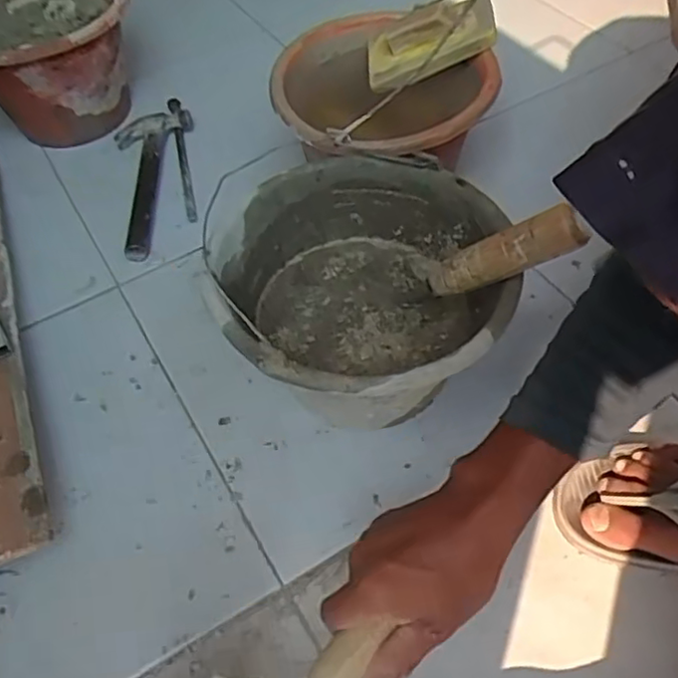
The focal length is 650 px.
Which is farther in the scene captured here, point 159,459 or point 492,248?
point 159,459

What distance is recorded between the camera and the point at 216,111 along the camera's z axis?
1232 mm

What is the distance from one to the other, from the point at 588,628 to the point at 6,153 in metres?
0.93

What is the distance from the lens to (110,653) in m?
0.50

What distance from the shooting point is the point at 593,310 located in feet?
1.38

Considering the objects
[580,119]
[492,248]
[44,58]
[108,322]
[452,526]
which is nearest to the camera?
[452,526]

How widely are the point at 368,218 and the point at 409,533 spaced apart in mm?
335

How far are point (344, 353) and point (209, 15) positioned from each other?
32.69 inches

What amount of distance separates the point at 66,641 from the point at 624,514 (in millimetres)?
457

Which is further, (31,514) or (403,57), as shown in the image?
(403,57)

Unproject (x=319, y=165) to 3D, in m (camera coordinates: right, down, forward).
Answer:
(-0.019, -0.161, 0.607)

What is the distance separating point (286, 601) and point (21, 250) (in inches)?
20.85

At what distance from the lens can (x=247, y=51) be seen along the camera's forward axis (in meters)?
1.21

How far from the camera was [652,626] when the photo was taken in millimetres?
502

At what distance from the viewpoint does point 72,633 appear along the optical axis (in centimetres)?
51.2

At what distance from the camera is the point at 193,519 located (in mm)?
569

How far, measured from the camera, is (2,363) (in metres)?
0.62

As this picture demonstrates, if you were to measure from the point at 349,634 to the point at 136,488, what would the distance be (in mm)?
275

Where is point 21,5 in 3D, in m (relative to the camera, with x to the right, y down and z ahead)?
(-0.456, -0.478, 0.934)

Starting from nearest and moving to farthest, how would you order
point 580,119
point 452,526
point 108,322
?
point 452,526, point 108,322, point 580,119

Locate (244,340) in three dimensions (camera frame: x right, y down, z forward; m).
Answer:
(-0.071, 0.002, 0.483)

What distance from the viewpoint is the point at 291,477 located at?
585 mm

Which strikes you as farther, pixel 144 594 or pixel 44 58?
pixel 44 58
